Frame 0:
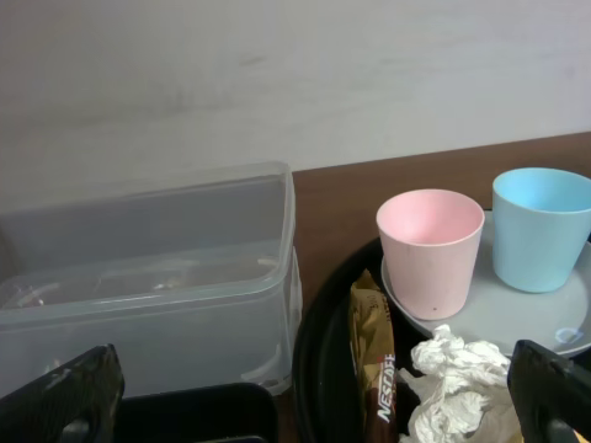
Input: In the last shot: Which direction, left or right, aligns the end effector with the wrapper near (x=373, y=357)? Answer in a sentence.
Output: To grasp the wrapper near (x=373, y=357), the jaws have to slide right.
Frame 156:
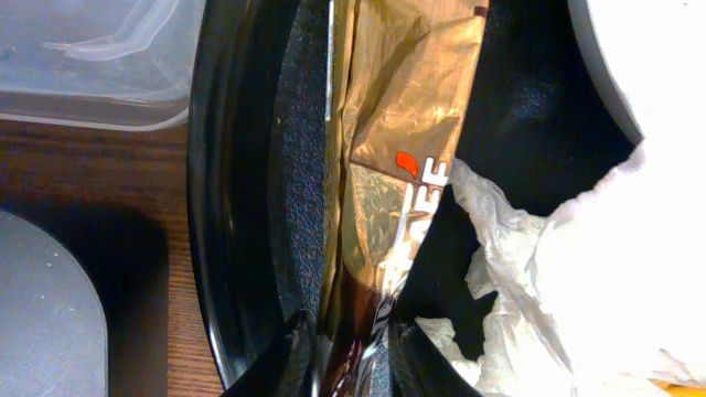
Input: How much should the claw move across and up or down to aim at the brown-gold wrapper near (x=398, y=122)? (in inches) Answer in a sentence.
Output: The gripper is lined up with the brown-gold wrapper near (x=398, y=122) once it moves 0 inches right and 2 inches up.
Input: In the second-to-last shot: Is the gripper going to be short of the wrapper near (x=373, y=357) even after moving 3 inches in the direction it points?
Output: yes
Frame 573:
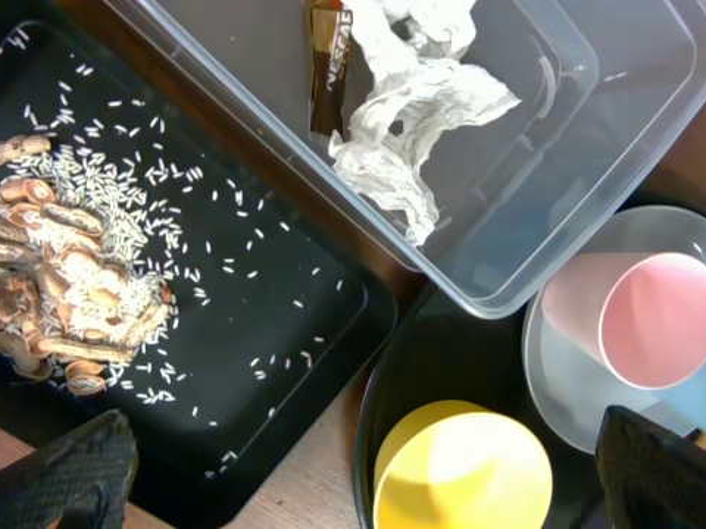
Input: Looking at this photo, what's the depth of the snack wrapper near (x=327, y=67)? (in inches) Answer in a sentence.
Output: The camera sees the snack wrapper near (x=327, y=67) at a depth of 10 inches.
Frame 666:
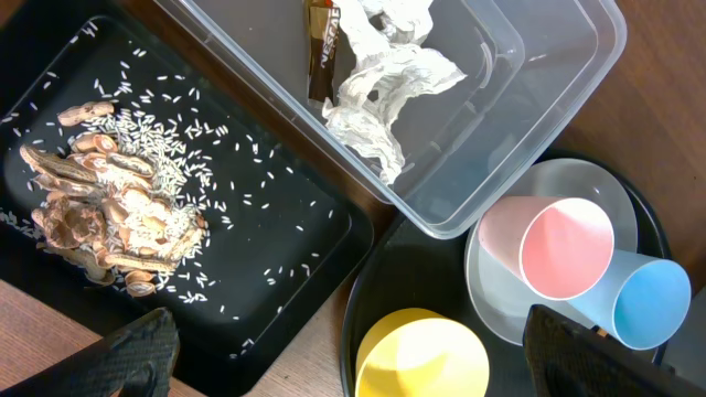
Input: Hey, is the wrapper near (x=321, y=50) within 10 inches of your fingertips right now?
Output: yes
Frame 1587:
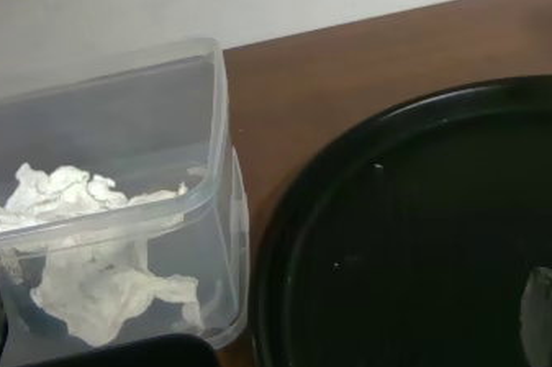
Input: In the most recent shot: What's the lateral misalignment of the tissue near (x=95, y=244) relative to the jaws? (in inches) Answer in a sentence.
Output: The left/right displacement of the tissue near (x=95, y=244) relative to the tool tip is 3 inches left.
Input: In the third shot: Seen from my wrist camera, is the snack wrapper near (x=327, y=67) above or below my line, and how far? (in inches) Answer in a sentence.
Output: In tool coordinates, the vertical delta from the gripper's pointing axis to the snack wrapper near (x=327, y=67) is 2 inches up.
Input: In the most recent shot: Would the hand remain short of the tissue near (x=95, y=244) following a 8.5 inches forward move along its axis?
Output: no
